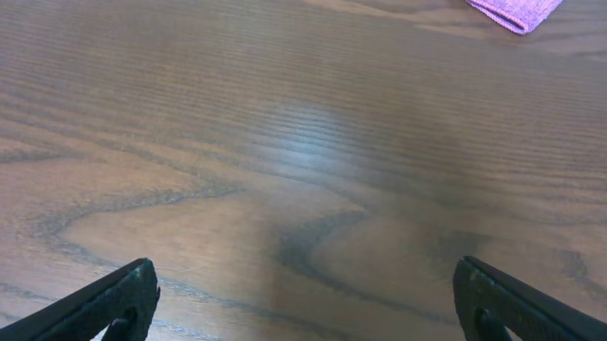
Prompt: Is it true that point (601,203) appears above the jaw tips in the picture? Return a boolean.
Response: true

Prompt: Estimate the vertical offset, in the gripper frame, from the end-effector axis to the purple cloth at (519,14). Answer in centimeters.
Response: up: 8.4

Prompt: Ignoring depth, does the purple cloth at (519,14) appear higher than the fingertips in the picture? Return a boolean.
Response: true

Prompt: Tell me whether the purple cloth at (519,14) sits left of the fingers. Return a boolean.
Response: false

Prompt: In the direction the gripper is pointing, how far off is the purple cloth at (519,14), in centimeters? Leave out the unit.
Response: 23.5

